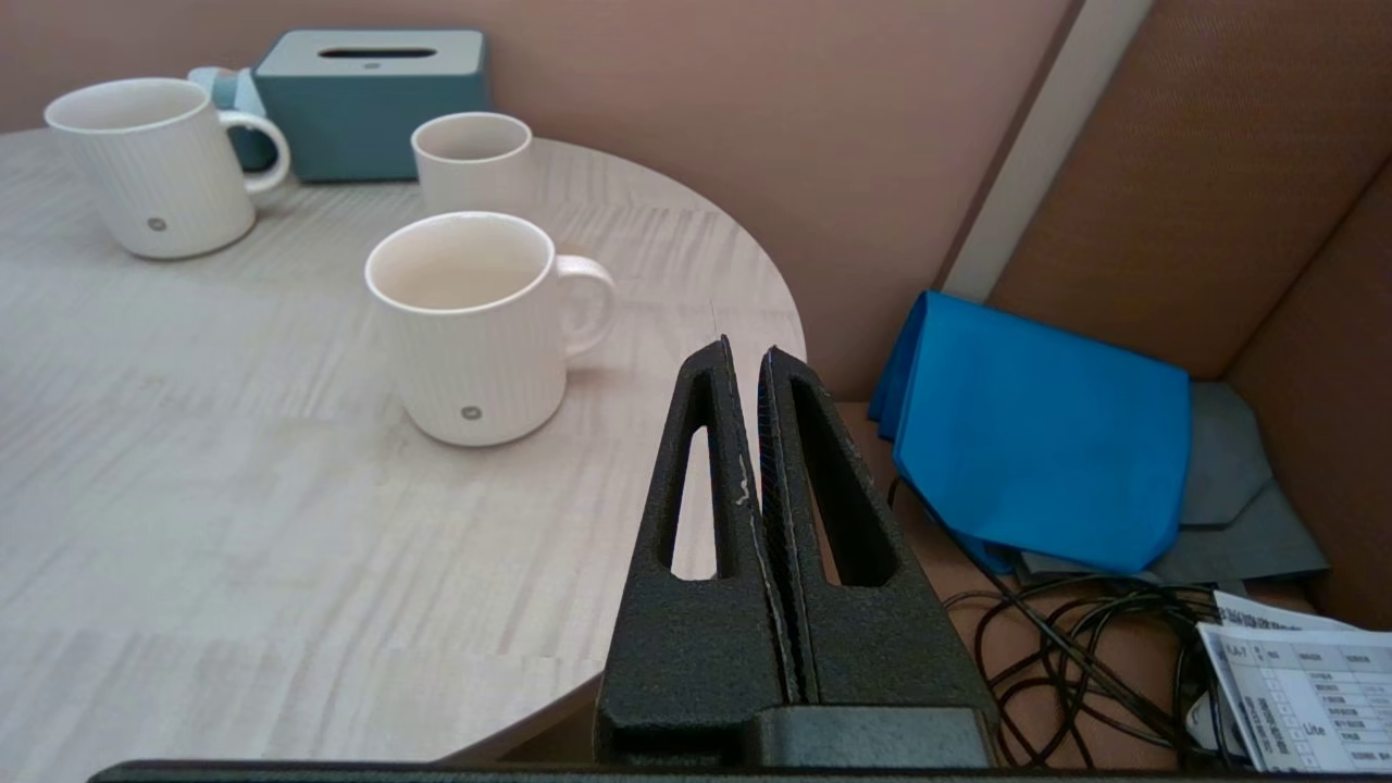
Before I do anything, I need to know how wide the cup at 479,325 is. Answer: 12.1 cm
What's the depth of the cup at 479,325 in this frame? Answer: 32.7 cm
